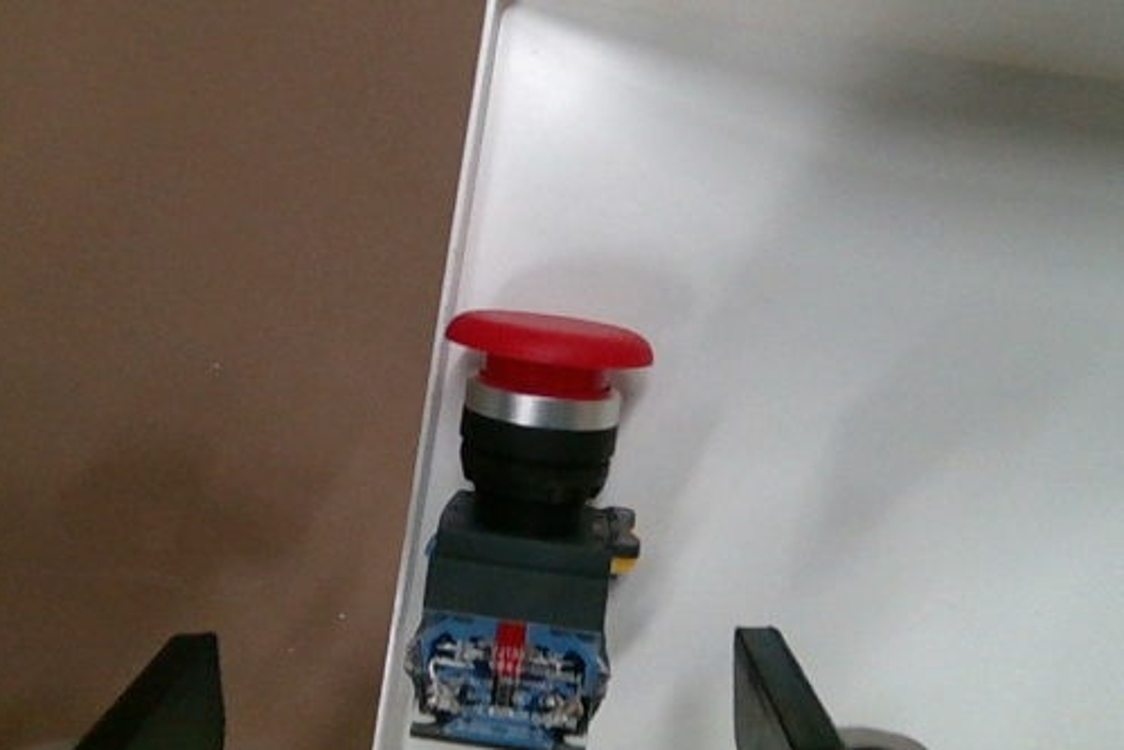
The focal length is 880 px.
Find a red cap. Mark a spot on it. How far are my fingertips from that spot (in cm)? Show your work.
Where the fingertips would meet: at (476, 645), depth ≈ 16.4 cm
Red cap: at (537, 352), depth ≈ 17.9 cm
Forward = object depth − fingertip depth = 17.9 − 16.4 = 1.5 cm
Right of the fingertips ≈ 1.1 cm
Down from the fingertips ≈ -5.5 cm
Distance = √(forward² + right² + down²) = √(1.5² + 1.1² + (-5.5)²) = 5.8 cm
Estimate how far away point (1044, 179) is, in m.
0.208
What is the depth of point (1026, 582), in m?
0.213
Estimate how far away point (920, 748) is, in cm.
20.8
